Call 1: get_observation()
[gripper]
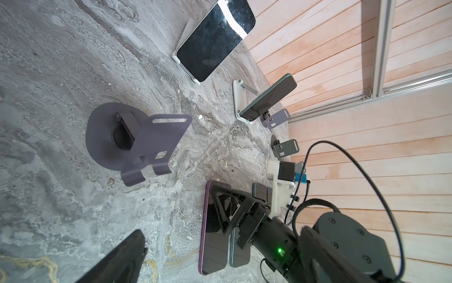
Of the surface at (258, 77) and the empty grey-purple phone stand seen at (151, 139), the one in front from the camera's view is the empty grey-purple phone stand seen at (151, 139).
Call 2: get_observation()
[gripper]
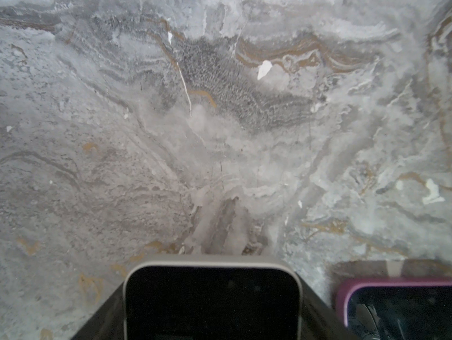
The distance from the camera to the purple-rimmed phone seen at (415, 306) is 10.1 centimeters.
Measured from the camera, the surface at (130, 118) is 11.2 centimeters away.
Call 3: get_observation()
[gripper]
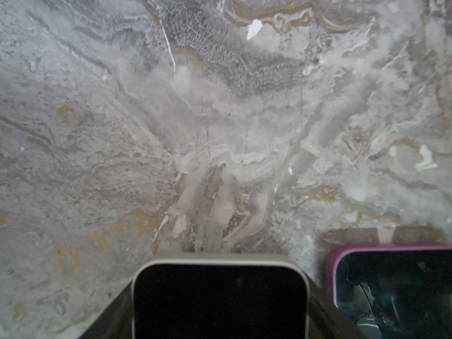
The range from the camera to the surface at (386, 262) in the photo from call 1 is 15.4 centimeters.
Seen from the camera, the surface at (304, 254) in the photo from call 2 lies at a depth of 11.0 centimeters.
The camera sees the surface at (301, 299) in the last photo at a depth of 7.4 centimeters.
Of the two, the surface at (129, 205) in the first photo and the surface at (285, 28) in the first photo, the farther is the surface at (285, 28) in the first photo.
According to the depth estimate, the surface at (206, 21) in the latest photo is 11.2 centimeters from the camera.
